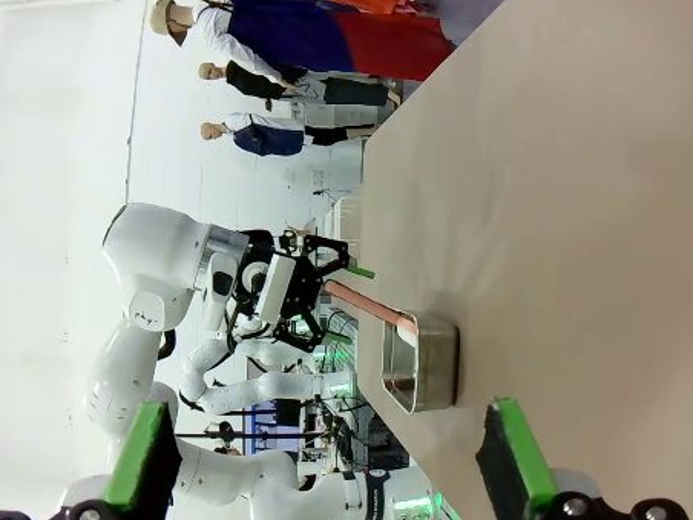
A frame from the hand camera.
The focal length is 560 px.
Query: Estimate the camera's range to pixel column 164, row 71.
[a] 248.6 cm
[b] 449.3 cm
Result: b
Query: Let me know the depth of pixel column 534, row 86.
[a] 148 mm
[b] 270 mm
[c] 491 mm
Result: c
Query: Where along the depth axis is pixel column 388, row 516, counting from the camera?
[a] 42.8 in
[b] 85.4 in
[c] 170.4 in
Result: a
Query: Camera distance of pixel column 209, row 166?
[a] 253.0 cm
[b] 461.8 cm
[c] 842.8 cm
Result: b
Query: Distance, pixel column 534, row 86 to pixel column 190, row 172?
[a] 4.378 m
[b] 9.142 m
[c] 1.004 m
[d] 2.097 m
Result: a
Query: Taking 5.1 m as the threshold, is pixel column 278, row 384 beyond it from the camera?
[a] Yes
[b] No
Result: b
